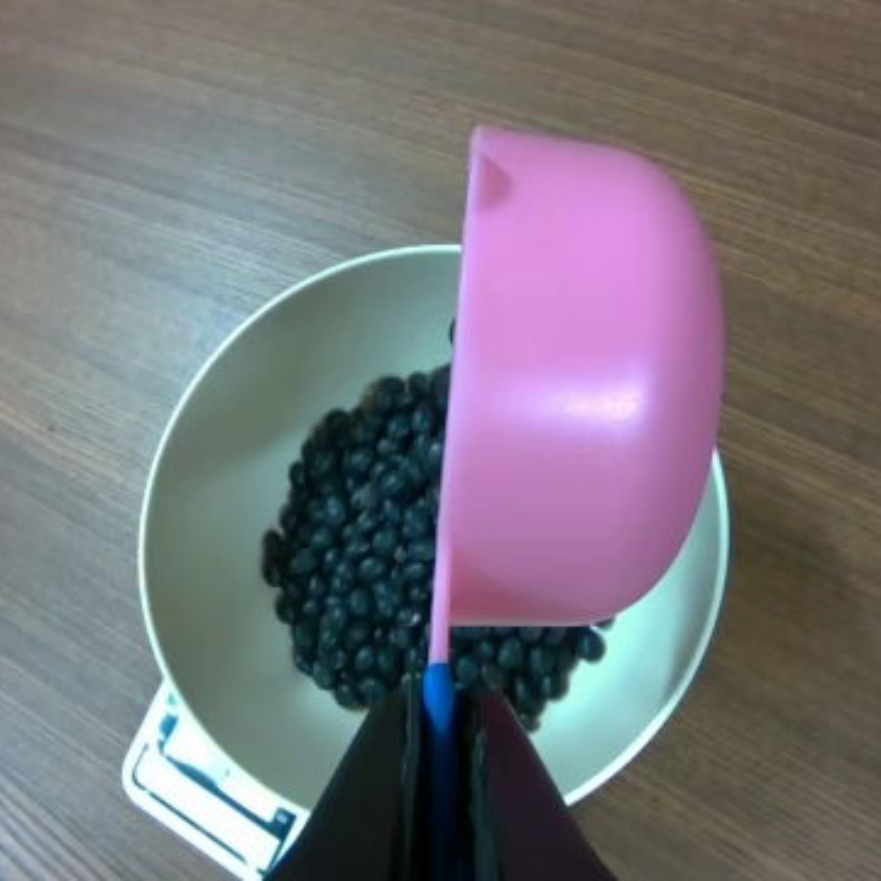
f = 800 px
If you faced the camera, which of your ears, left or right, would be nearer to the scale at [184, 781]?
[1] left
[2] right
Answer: [2]
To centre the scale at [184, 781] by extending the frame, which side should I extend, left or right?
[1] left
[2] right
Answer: [1]
